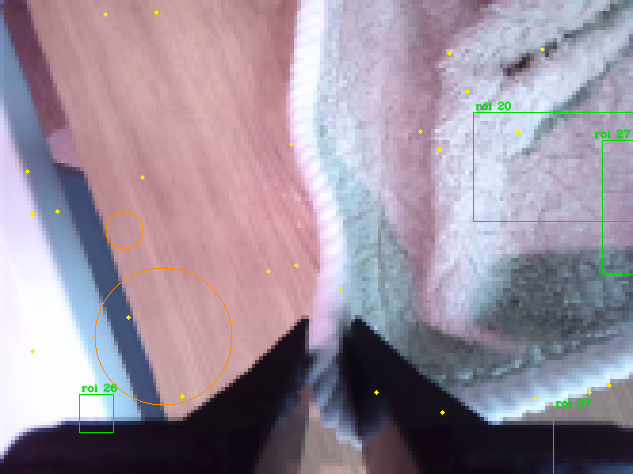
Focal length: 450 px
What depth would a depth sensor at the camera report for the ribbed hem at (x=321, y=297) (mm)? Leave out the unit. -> 117
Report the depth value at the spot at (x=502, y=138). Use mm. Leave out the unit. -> 141
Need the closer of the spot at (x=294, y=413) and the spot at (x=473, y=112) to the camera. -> spot at (x=294, y=413)
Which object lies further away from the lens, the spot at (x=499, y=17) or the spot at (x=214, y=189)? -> spot at (x=214, y=189)
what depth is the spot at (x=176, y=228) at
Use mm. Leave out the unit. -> 191
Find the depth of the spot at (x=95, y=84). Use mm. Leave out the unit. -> 202
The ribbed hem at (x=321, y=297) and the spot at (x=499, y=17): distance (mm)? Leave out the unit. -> 103
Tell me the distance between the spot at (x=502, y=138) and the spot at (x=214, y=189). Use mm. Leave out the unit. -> 112
